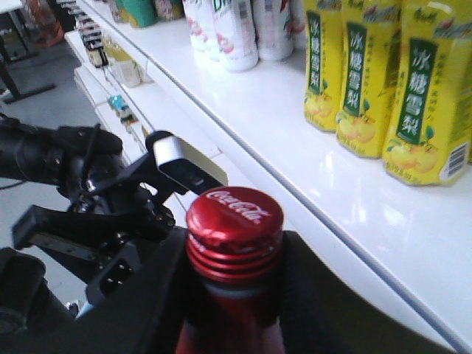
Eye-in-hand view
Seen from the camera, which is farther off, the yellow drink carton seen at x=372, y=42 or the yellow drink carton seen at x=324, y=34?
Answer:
The yellow drink carton seen at x=324, y=34
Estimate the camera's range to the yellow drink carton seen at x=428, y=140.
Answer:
30.1cm
